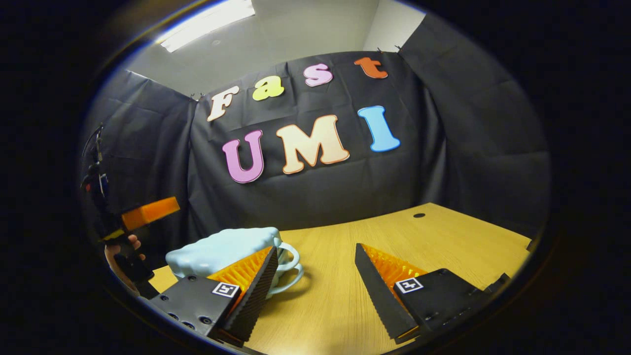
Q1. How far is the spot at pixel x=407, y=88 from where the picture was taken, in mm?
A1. 762

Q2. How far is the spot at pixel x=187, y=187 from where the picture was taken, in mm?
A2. 886

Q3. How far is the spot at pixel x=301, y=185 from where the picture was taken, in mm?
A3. 867

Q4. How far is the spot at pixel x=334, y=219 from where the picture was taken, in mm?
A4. 840

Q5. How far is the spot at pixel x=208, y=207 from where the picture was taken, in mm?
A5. 901

